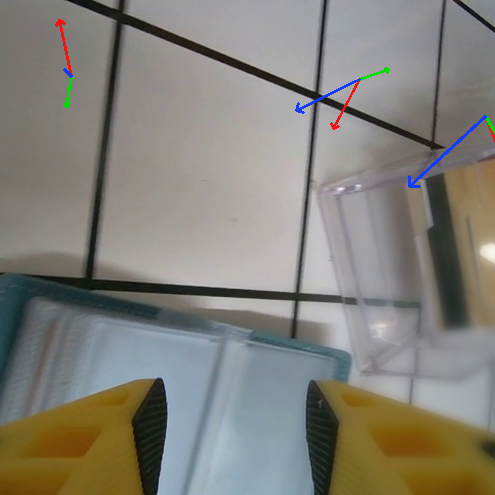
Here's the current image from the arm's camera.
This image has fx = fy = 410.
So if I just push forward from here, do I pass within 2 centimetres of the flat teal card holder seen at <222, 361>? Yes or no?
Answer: no
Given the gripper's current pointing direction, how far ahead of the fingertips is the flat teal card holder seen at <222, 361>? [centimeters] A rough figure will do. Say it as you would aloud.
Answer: seven centimetres
